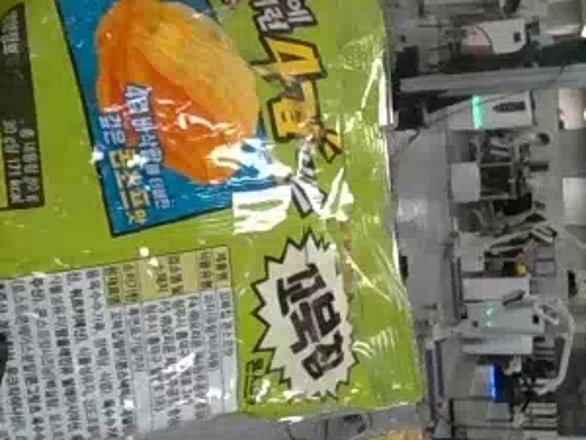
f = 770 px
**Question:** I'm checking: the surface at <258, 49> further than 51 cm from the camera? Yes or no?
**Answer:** No.

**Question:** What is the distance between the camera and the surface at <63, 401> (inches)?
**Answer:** 9 in.

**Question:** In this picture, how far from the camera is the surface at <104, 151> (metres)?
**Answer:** 0.20 m.

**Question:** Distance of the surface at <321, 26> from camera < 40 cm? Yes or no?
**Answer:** Yes.

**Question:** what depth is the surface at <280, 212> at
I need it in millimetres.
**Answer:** 226 mm.

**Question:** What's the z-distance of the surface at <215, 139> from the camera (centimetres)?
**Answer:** 21 cm.

